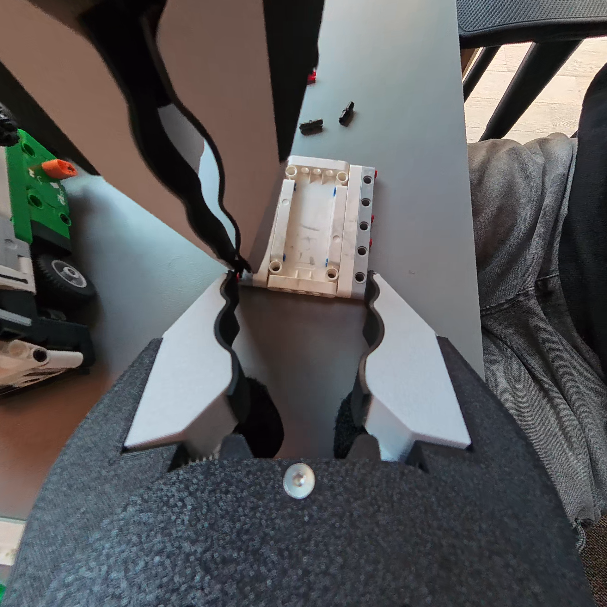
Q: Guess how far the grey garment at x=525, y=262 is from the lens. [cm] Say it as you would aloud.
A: Twenty-eight centimetres.
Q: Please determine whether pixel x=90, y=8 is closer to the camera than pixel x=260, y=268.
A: Yes.
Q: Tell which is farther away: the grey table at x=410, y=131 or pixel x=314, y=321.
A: The grey table at x=410, y=131.
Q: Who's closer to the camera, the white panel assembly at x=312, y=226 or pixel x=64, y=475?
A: Pixel x=64, y=475.
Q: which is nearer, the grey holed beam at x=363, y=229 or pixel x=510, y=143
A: The grey holed beam at x=363, y=229.
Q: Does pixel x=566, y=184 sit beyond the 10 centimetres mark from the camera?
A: Yes.
